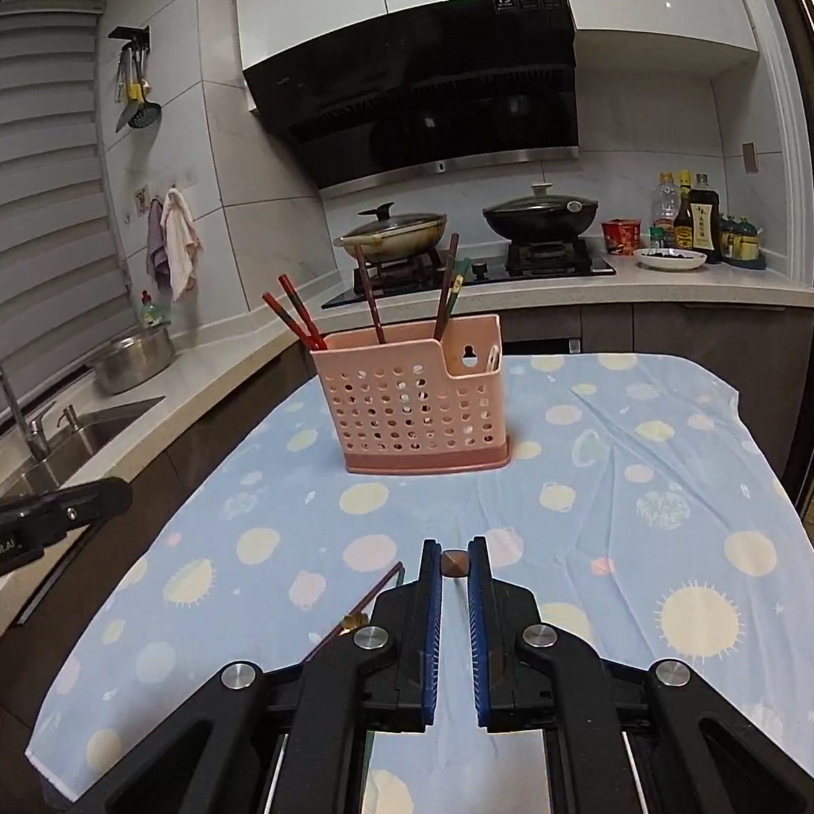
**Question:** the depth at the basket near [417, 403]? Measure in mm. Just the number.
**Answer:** 416

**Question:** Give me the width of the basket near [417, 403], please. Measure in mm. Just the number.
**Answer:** 181

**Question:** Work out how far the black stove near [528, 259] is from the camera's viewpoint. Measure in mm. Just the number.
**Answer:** 1075

